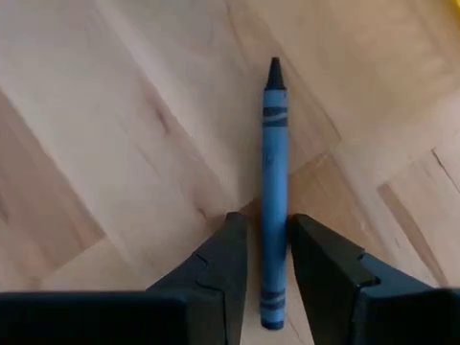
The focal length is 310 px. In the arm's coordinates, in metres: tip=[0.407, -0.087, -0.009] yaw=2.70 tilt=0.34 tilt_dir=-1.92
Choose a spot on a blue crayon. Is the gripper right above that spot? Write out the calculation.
Blue crayon: at (273, 172)
Going straight down, the gripper lands at: (273, 225)
Gap right in the picture ~ -0.001 m
Gap up in the picture ~ 0.018 m
Picture right, in the arm's axes = (cos(yaw), sin(yaw)) = (cos(2.70), sin(2.70)) = (-0.904, 0.427)
Picture up, in the arm's axes = (-sin(yaw), cos(yaw)) = (-0.427, -0.904)
Move = gap right * picture right + gap up * picture up = -0.001 * (-0.904, 0.427) + 0.018 * (-0.427, -0.904) = (-0.007, -0.017) m
Target = tip + move = (0.407, -0.087) + (-0.007, -0.017) = (0.400, -0.104) m
Distance to move = sqrt((-0.007)**2 + (-0.017)**2) = 0.018 m
Lined up (within 0.02 m)? 0.018 < 0.02, so yes
